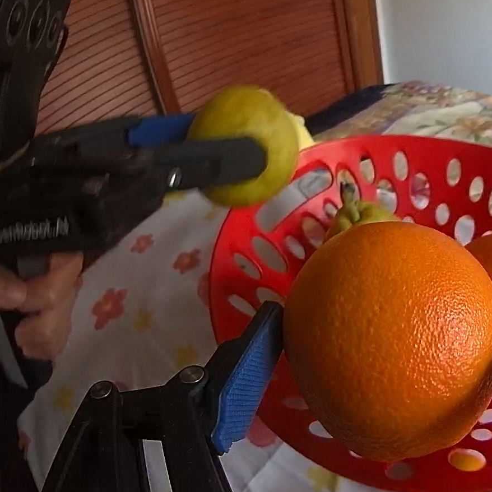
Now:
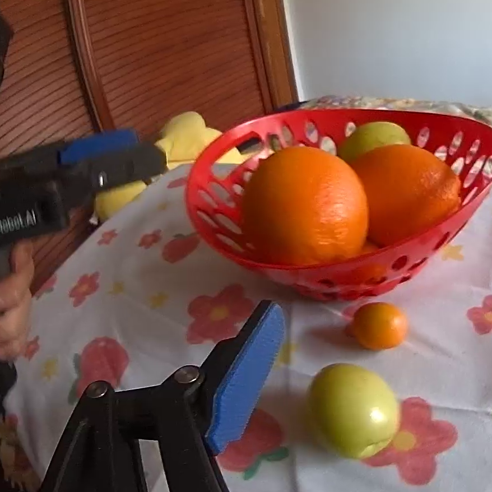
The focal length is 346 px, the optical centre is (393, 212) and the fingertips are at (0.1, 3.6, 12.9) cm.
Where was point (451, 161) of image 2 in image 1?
out of view
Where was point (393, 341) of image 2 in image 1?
out of view
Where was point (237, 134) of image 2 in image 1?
[298, 163]
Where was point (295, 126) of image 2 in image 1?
[379, 157]
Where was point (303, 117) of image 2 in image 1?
[392, 145]
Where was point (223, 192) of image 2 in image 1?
[270, 250]
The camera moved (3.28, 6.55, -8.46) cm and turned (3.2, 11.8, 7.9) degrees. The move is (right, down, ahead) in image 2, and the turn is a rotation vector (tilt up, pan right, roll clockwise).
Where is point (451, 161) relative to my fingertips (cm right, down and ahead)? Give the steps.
In image 1: out of view, so can't triangulate
Estimated depth ≈ 30.3 cm
Right of the camera ≈ 5.2 cm
Down from the camera ≈ -4.6 cm
From the fingertips = (right, down, depth) − fingertips = (5.2, -4.6, 30.3) − (0.1, 3.6, 12.9) = (5.1, -8.2, 17.4) cm
Between the fingers? no
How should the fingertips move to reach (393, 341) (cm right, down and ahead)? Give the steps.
In image 1: out of view, so can't triangulate
Estimated depth ≈ 20.9 cm
Right of the camera ≈ 0.0 cm
Down from the camera ≈ 8.2 cm
From the fingertips = (right, down, depth) − fingertips = (0.0, 8.2, 20.9) − (0.1, 3.6, 12.9) = (-0.1, 4.6, 8.0) cm
Between the fingers? no
